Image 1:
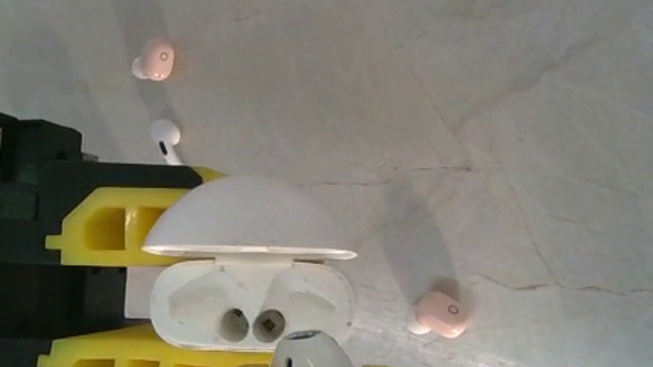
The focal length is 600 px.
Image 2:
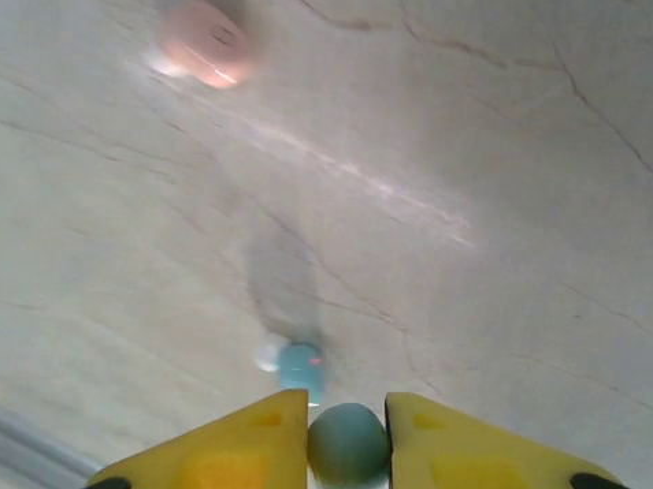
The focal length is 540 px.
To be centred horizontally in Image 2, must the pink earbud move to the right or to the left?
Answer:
right
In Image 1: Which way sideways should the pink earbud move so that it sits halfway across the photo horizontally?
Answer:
left
